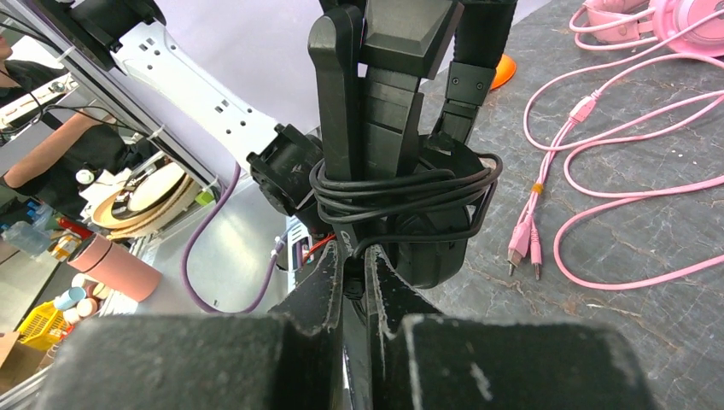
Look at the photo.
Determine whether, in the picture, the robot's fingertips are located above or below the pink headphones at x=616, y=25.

Below

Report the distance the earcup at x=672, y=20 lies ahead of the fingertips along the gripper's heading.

28.3 centimetres

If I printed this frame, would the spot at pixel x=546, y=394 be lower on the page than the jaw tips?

Yes

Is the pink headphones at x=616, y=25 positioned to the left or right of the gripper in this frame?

Right

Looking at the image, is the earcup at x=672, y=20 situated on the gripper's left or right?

Right

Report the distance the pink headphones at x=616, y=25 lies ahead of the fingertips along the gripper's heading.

31.5 centimetres

